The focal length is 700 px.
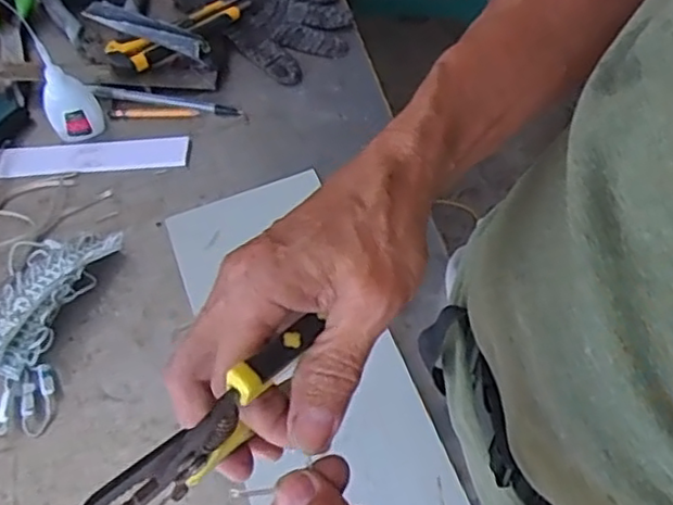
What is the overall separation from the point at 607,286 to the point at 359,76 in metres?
0.465

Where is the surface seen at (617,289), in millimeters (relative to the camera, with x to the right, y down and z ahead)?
(112, 15, 278)

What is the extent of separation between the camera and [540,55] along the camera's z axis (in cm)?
34.3

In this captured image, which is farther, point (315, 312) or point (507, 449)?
point (507, 449)

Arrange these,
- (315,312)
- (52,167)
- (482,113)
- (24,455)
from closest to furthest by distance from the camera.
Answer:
(315,312), (482,113), (24,455), (52,167)

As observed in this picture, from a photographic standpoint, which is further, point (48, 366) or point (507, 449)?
point (48, 366)

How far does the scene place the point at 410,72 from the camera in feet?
5.327

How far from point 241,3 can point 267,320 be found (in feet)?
1.783

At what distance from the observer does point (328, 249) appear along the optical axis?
10.56 inches

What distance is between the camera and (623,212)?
29.0 cm

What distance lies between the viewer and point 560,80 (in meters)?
0.354

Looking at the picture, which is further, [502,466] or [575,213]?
[502,466]

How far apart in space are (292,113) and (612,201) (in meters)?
0.425

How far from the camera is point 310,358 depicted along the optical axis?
0.892 feet

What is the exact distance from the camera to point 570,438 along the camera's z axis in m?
0.294

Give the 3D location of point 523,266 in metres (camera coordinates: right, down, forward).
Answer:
(0.088, 0.006, 0.327)

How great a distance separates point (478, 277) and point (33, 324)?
0.356m

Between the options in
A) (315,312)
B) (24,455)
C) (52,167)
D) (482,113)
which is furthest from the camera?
(52,167)

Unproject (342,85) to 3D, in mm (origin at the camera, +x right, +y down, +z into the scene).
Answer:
(6, -167, 691)

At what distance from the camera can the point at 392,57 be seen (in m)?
1.642

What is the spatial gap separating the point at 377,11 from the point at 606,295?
1.472m

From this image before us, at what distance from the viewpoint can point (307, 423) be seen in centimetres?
27.2

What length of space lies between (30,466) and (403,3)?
1402 millimetres
